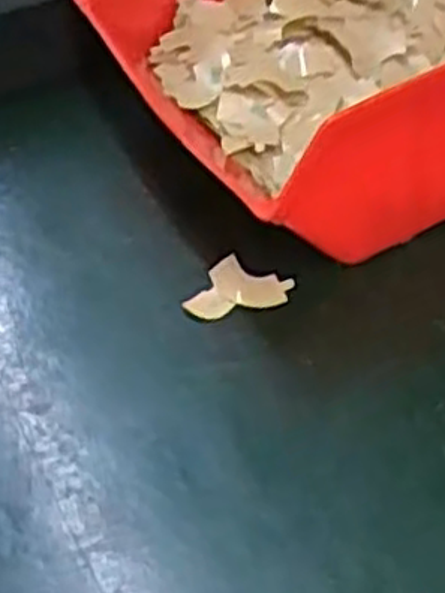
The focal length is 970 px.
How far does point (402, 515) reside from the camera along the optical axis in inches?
9.22

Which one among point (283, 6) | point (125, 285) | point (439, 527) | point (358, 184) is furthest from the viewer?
point (283, 6)

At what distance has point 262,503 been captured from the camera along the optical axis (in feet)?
0.790

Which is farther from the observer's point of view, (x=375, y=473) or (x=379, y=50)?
(x=379, y=50)

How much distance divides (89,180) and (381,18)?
10.9 centimetres

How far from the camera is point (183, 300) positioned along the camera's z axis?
0.930 feet

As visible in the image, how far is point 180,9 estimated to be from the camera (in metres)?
0.324

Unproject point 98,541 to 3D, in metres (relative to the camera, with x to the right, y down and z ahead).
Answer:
(-0.030, 0.060, 0.236)

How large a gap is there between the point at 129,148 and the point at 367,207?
0.302 ft

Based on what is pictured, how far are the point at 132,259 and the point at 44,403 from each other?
5.5 centimetres

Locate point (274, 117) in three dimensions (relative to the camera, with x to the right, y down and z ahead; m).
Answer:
(0.016, -0.055, 0.299)

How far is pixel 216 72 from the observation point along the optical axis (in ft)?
1.003

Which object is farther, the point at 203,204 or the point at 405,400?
the point at 203,204

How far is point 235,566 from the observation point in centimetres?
23.0

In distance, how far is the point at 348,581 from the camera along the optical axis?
22.3 centimetres

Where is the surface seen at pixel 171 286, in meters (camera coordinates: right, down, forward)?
(-0.015, -0.003, 0.285)

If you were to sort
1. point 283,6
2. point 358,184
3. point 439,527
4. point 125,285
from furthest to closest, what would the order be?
point 283,6 > point 125,285 > point 358,184 > point 439,527

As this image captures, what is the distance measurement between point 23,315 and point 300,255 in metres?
0.082

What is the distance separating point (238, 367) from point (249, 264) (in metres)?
0.033

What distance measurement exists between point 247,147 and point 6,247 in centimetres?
7.9

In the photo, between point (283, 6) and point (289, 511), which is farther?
point (283, 6)

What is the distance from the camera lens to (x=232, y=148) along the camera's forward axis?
0.295 metres

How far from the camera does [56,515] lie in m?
0.241
